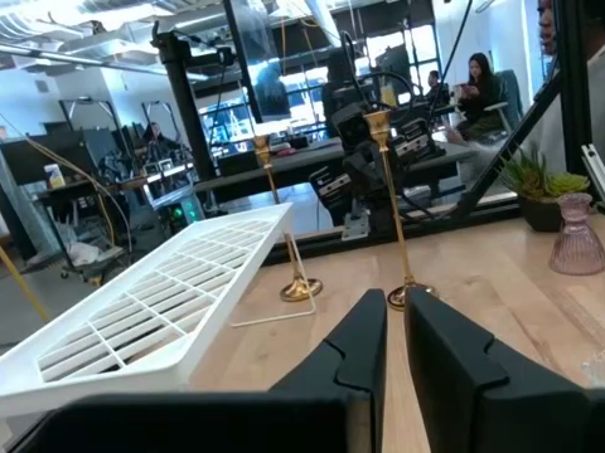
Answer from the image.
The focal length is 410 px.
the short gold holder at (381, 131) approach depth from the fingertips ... 40 cm.
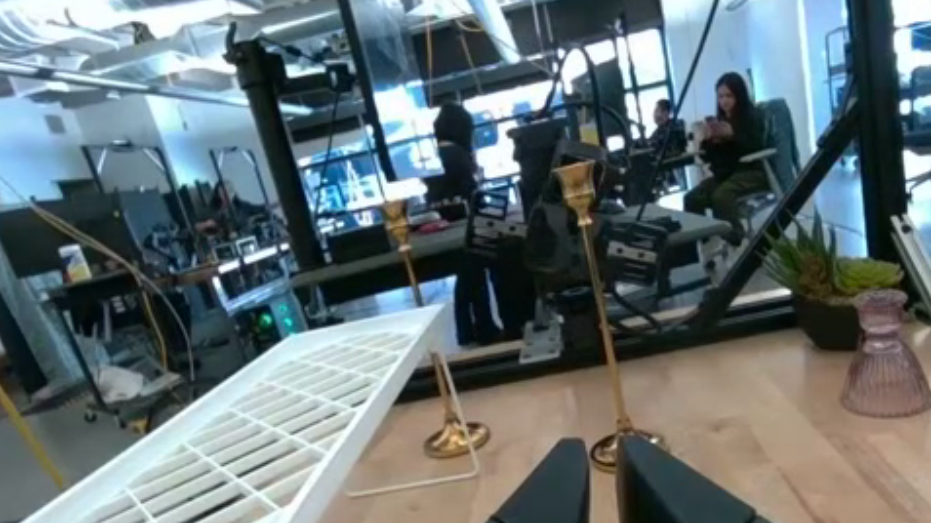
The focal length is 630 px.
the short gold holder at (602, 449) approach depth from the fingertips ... 39 cm.
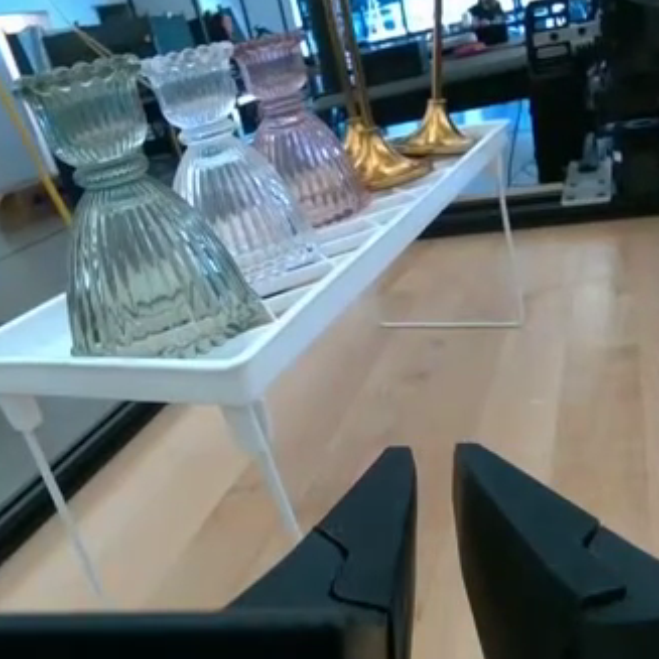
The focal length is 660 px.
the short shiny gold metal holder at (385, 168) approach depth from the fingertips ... 29 cm.
